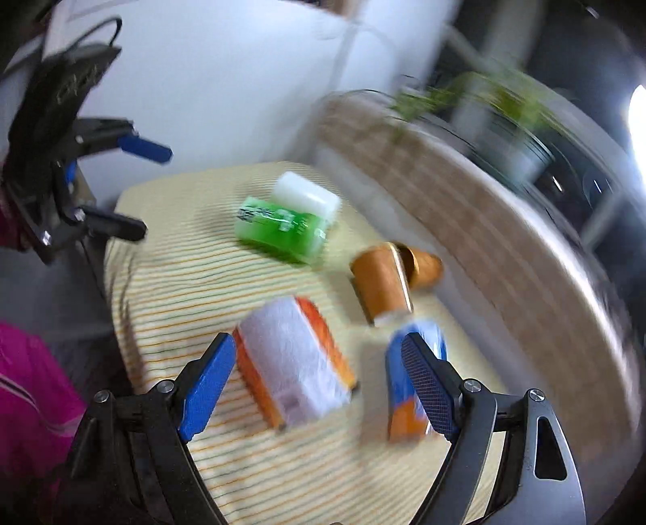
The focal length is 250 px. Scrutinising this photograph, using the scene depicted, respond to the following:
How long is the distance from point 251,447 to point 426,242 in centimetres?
39.5

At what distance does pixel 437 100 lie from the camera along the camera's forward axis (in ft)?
0.993

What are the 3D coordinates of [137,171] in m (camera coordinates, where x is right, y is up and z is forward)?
(-0.394, 0.212, 0.406)

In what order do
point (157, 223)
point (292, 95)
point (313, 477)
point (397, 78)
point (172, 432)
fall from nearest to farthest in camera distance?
point (172, 432) → point (313, 477) → point (157, 223) → point (292, 95) → point (397, 78)

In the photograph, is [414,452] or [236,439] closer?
[236,439]

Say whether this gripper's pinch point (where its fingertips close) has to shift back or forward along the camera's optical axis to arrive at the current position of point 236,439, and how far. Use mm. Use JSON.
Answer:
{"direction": "forward", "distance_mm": 44}

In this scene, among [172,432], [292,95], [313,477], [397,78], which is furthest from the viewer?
[397,78]

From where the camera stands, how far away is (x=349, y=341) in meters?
0.278

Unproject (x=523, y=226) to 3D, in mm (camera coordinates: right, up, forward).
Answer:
(282, 58, 252)

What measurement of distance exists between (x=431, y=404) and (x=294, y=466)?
16.9 cm

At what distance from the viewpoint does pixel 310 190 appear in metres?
0.359

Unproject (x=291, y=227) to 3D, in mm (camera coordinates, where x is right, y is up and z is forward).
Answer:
(-34, 51, 309)

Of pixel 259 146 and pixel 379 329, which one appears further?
pixel 259 146

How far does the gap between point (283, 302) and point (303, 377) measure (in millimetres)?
59

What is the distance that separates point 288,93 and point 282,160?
185mm

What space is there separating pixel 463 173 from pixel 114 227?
418 millimetres

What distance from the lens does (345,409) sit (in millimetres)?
220

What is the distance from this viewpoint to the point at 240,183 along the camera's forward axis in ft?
1.457

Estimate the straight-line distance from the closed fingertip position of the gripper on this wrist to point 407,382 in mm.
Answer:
140

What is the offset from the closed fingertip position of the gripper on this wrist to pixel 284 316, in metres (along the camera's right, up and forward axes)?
(-0.027, 0.001, 0.054)

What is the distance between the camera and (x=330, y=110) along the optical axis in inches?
20.20

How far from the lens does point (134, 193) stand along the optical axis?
35.0 cm

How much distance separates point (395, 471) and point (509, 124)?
527 mm

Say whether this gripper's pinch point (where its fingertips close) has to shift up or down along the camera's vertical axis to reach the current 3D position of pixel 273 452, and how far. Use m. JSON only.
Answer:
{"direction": "down", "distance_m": 0.127}

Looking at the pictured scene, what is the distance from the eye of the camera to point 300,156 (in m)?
0.619

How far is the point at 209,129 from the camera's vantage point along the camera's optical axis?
17.35 inches
